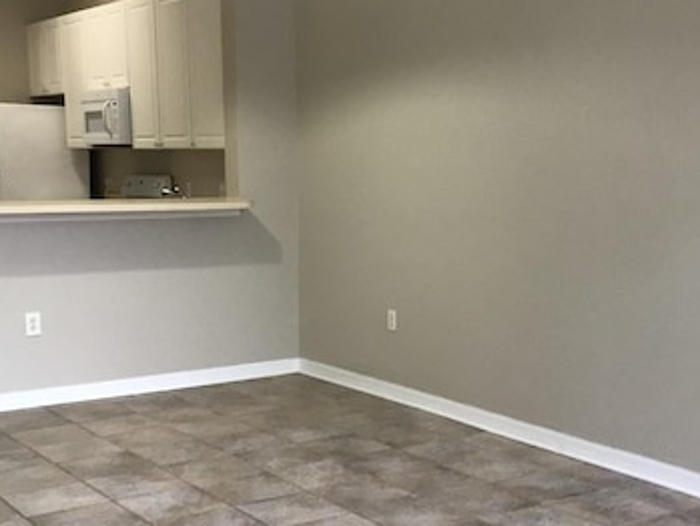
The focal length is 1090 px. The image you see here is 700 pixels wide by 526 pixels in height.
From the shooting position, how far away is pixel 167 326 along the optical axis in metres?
5.56

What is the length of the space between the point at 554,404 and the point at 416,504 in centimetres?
91

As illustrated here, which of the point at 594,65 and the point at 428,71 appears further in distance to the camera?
the point at 428,71

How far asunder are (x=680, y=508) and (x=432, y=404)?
63.0 inches

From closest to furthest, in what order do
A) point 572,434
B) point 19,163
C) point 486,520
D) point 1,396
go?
1. point 486,520
2. point 572,434
3. point 1,396
4. point 19,163

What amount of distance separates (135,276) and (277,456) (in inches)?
62.5

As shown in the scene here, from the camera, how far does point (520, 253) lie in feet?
14.6

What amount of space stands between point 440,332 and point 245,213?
1353 millimetres

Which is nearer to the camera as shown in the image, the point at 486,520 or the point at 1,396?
the point at 486,520

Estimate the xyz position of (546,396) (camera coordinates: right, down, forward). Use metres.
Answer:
(0.80, 0.54, 4.36)

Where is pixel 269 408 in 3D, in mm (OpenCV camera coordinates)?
(-375, 683, 5103)

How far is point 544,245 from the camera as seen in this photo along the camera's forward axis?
14.2 feet

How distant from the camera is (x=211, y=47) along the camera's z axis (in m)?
6.00

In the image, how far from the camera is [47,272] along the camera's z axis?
523cm

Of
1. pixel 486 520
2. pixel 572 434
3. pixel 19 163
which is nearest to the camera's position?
pixel 486 520

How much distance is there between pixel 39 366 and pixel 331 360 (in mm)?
1457

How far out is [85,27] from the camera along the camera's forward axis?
7305 millimetres

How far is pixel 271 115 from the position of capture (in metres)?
5.70

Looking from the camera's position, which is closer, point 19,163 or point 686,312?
point 686,312

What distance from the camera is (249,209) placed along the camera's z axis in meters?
5.69

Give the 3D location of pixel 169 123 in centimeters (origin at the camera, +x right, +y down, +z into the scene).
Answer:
(-104, -81, 640)

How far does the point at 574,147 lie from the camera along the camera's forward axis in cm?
414

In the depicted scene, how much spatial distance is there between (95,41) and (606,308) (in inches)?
172
